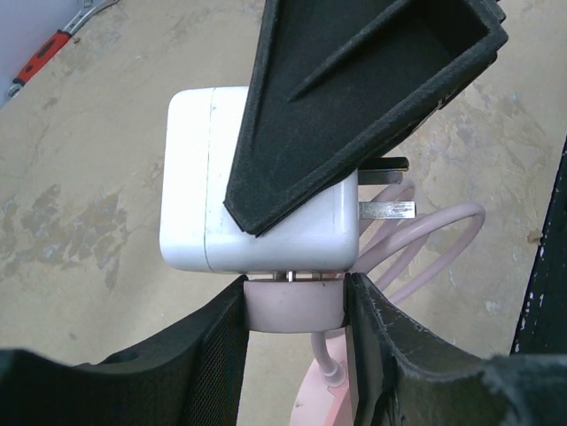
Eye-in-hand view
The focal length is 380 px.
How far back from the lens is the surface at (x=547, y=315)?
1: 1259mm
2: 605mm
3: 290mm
3
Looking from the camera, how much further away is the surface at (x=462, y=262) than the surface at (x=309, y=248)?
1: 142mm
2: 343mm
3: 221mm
3
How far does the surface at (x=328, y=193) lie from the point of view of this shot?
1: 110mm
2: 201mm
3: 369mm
1
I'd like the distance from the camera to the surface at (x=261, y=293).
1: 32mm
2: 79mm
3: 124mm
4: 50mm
3
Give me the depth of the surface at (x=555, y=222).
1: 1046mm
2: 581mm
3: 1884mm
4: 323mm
4
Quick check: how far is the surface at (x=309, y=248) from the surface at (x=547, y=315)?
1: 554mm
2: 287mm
2
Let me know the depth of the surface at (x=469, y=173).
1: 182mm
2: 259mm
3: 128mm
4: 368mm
4
